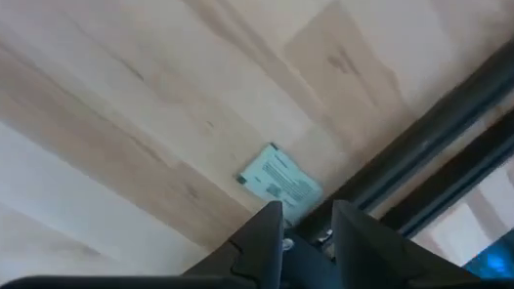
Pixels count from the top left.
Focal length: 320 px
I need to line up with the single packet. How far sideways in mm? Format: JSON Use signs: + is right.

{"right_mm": -8}

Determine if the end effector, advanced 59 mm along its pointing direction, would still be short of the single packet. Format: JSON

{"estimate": true}

